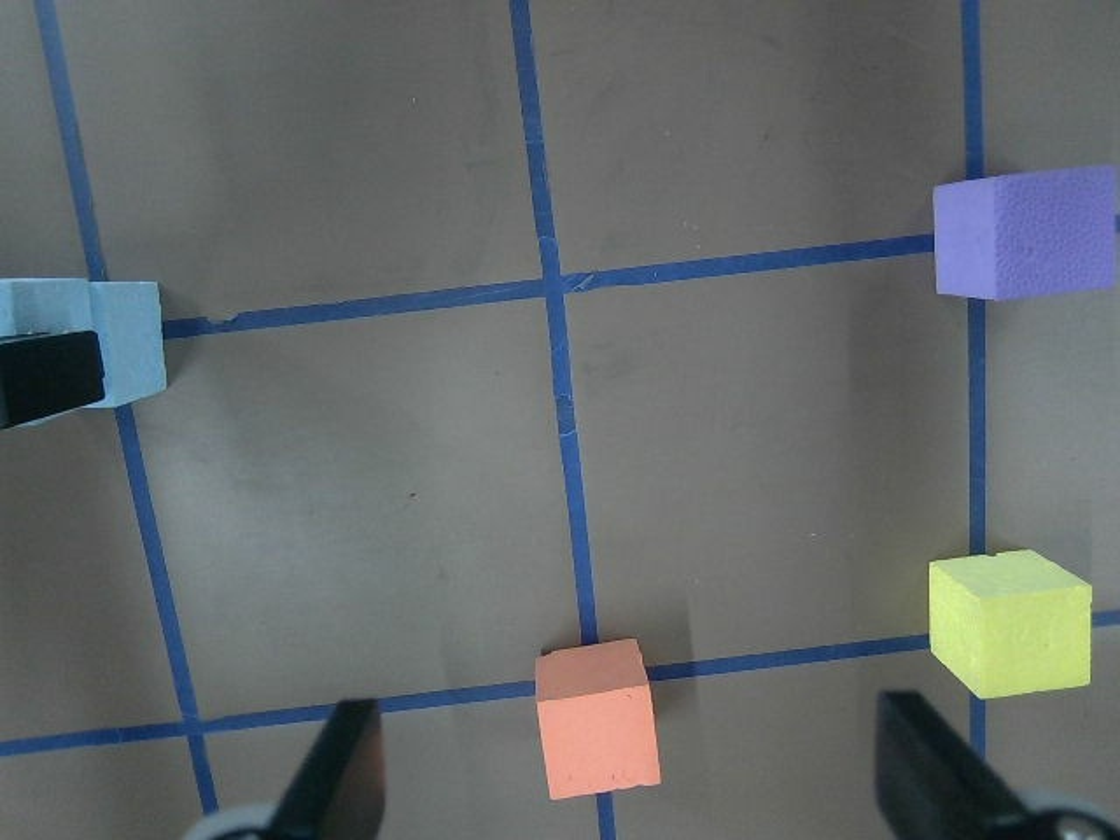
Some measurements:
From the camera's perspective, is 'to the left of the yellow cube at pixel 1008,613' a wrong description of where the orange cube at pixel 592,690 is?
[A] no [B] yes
[A] no

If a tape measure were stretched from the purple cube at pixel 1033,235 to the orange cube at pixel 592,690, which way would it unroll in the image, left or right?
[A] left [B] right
[A] left

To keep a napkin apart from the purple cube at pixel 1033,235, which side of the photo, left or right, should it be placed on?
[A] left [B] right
[A] left

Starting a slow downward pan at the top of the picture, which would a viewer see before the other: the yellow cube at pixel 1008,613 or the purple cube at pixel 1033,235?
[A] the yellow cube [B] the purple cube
[B] the purple cube

